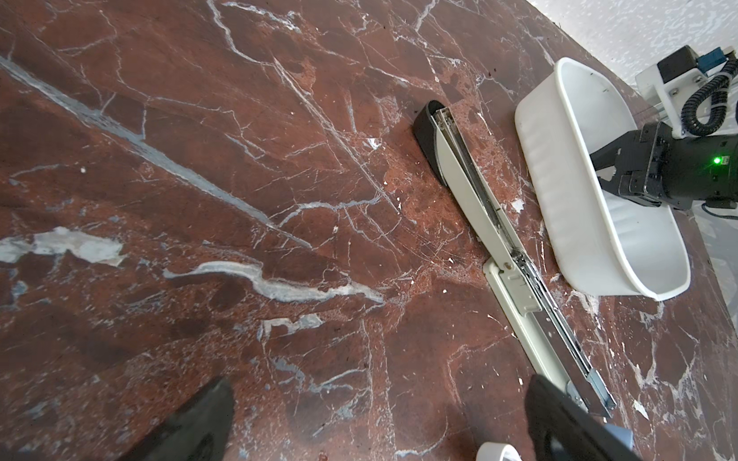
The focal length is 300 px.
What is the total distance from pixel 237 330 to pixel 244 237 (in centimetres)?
4.8

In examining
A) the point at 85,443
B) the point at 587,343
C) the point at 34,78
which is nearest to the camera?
the point at 85,443

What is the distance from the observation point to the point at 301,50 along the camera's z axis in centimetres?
23.3

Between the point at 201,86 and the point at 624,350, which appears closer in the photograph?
the point at 201,86

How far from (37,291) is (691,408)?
2.029 ft

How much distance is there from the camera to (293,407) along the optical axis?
166mm

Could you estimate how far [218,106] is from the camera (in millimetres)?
190

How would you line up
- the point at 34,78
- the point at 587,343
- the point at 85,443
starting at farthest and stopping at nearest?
the point at 587,343, the point at 34,78, the point at 85,443

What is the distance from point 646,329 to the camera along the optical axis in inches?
14.41

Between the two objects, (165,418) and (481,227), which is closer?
(165,418)

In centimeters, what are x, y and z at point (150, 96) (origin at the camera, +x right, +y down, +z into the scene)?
(-12.5, -7.2, 17.4)

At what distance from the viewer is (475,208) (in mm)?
247

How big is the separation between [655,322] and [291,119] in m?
0.499

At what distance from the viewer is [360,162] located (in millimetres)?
230

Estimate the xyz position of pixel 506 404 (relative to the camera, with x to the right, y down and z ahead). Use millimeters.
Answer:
(107, 126, 234)

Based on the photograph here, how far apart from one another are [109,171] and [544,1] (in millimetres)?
663

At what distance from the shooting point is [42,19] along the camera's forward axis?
16.0cm

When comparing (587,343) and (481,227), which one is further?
(587,343)

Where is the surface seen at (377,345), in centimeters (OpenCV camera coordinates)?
(0.6, 7.0, 19.7)

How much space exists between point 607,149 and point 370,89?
11.14 inches

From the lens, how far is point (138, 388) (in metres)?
0.140

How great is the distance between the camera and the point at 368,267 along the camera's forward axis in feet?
0.688

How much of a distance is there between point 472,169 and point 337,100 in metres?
0.122
